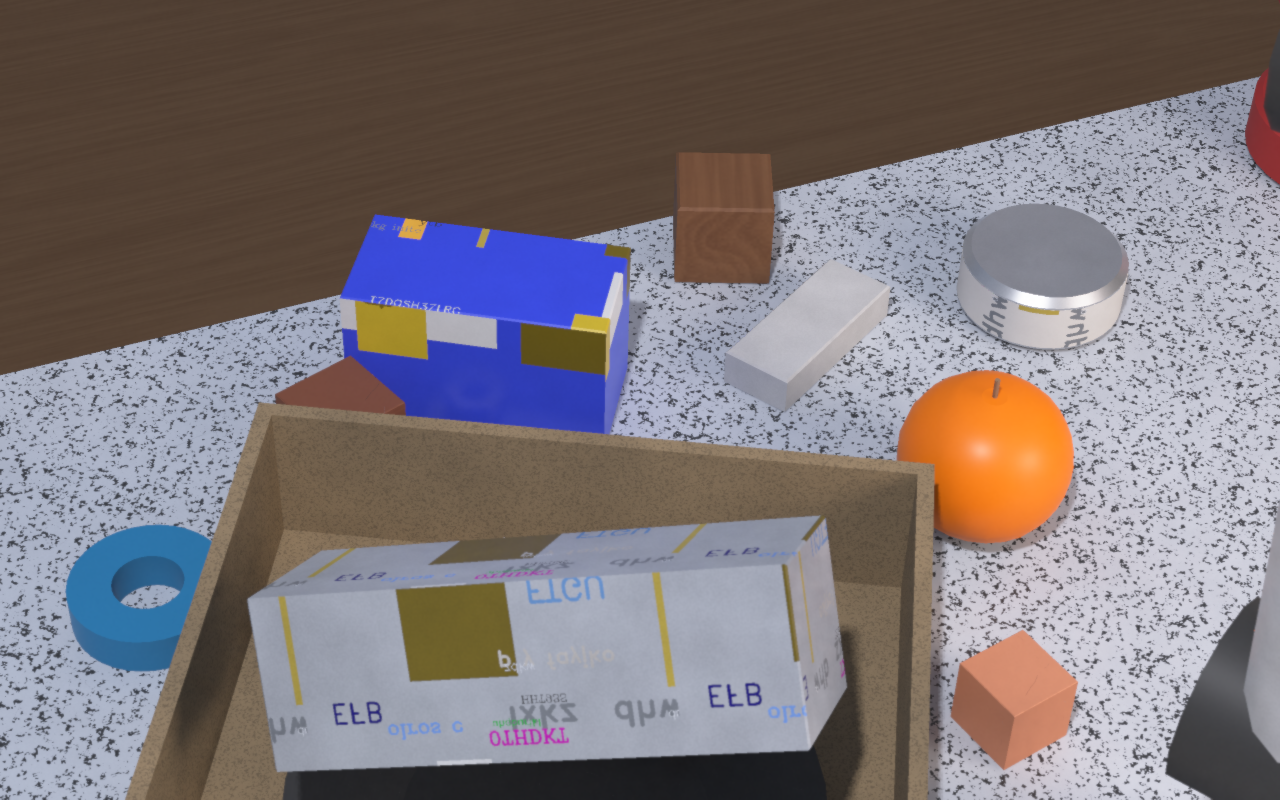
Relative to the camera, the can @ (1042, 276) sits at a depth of 47.0 inches.
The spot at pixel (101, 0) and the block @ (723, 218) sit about 70.7 inches from each other.
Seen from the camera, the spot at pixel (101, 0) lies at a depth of 111.1 inches.
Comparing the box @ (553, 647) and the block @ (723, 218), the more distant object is the block.
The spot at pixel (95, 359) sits 46.5 inches from the camera.
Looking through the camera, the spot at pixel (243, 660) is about 40.7 inches away.
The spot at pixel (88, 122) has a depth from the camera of 103.9 inches.
